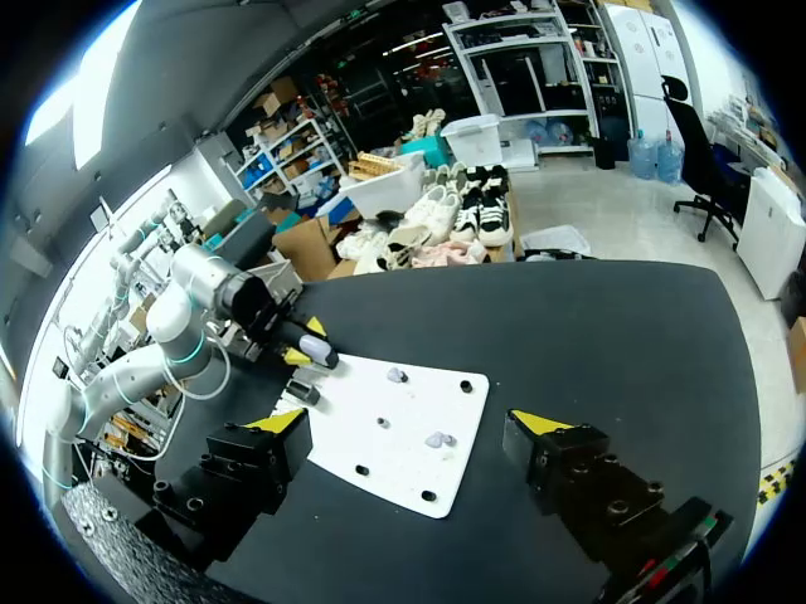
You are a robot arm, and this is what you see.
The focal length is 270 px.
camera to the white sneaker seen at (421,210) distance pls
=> ~959 millimetres
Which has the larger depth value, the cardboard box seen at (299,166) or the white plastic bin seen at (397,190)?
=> the cardboard box
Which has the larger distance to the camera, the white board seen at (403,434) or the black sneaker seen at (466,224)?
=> the black sneaker
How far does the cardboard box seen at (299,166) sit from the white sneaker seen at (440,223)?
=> ~3477 millimetres
